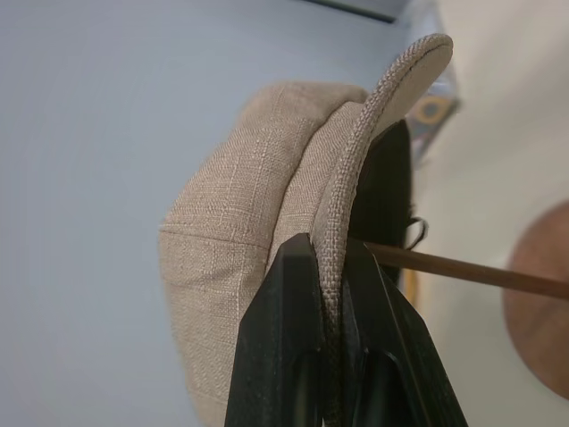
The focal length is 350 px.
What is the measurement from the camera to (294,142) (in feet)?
0.415

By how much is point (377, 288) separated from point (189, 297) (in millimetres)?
71

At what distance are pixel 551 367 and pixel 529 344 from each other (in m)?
0.023

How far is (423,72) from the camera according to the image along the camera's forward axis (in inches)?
4.03

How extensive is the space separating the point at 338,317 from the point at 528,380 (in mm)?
295

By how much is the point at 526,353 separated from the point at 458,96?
0.328m

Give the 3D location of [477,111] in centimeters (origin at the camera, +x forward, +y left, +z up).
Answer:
(41.5, -22.9, 12.2)

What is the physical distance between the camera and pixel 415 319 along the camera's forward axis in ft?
0.217

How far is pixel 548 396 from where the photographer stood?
25.4 centimetres

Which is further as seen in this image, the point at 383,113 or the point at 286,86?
the point at 286,86

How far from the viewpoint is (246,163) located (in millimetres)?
122

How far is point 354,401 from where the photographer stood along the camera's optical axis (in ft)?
0.197

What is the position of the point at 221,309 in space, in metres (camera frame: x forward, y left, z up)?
(0.111, 0.020, -0.030)

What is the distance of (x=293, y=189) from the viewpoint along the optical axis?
119 millimetres

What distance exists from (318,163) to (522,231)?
0.906 feet

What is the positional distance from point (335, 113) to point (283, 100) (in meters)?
0.021

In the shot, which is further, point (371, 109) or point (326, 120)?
point (326, 120)

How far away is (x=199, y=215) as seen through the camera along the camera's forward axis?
11.8 cm

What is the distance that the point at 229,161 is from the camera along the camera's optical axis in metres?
0.126

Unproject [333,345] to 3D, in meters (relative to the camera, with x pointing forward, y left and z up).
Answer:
(0.068, -0.009, -0.025)

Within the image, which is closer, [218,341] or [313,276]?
[313,276]
